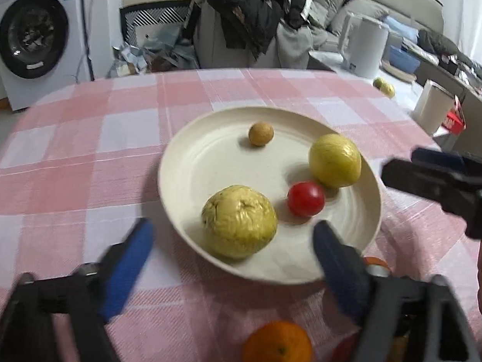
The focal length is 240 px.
1. Order the orange at x=276, y=349 and the cream plate at x=200, y=162 by distance to the camera: which is closest?
Looks like the orange.
2. The red cherry tomato at x=305, y=198 is how far from the camera?
Depth: 6.8 inches.
3. Can you tell whether the wrinkled yellow fruit at x=239, y=221 is broader than 5 inches? (Y/N)
N.
4. how wide would u say the small brown longan at x=261, y=134 is
It measures about 1.1 inches.
5. Between the smooth yellow-green fruit at x=334, y=159 and the wrinkled yellow fruit at x=239, y=221, which is at greater depth?
The smooth yellow-green fruit is further.
